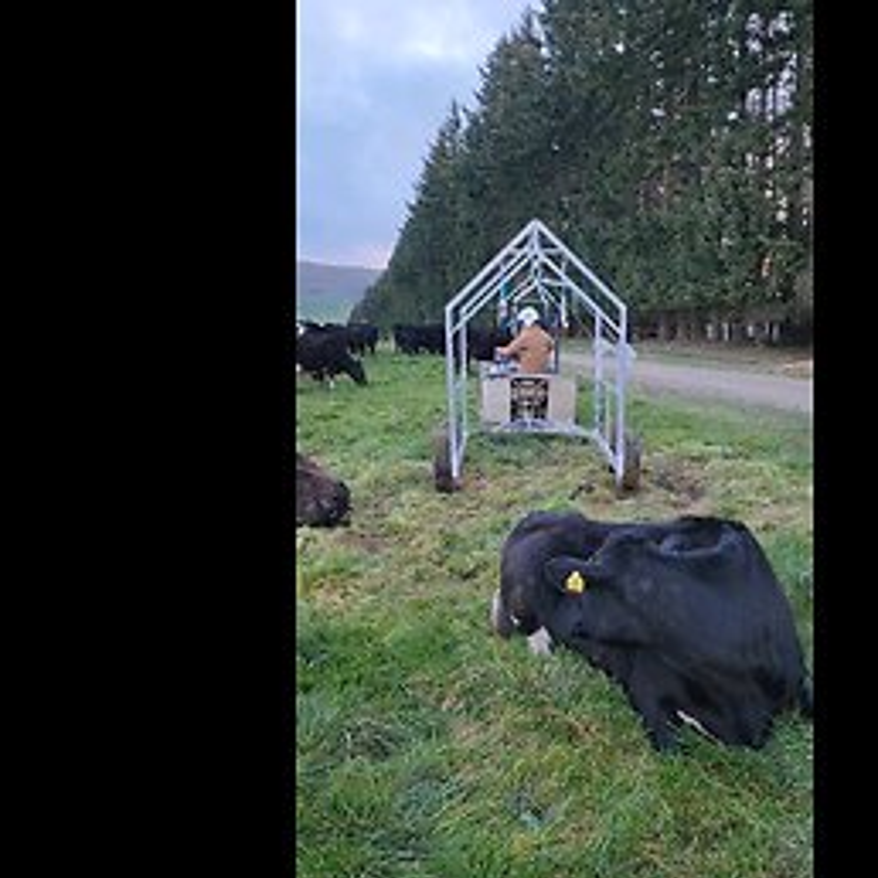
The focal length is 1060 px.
Question: What distance is the grazing cow near 661,617 from the camera at?
Answer: 15.5 feet, roughly.

